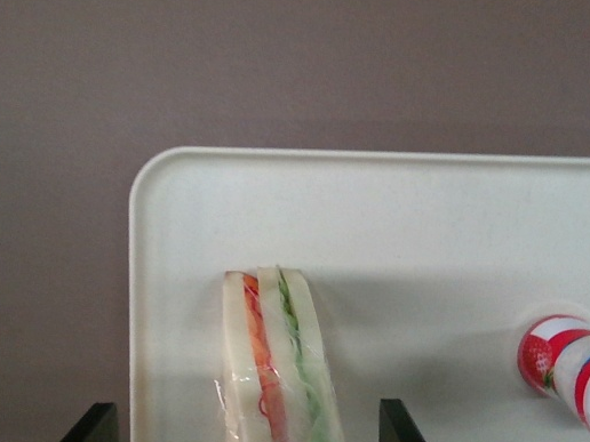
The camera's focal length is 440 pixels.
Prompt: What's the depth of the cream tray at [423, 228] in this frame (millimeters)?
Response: 263 millimetres

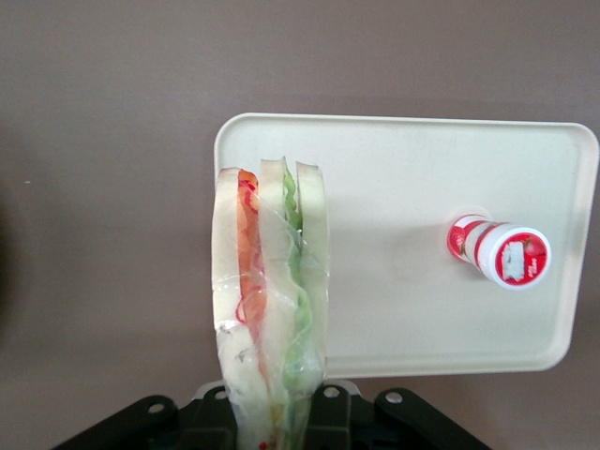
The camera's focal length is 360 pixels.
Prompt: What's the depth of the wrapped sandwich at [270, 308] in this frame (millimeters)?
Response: 114 millimetres

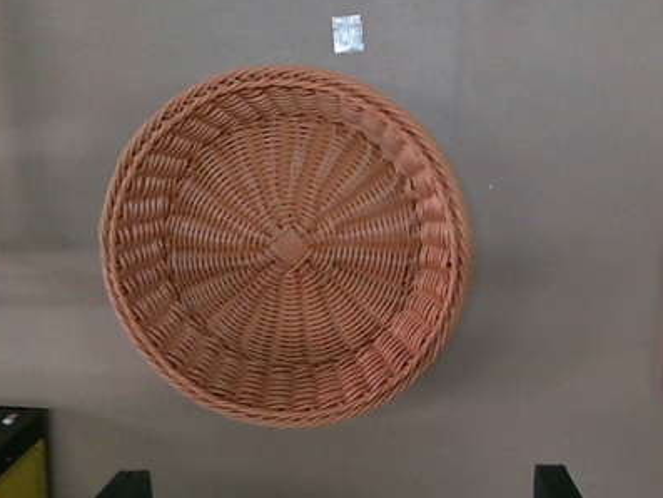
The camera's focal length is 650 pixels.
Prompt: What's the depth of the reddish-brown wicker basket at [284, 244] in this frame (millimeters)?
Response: 564 millimetres

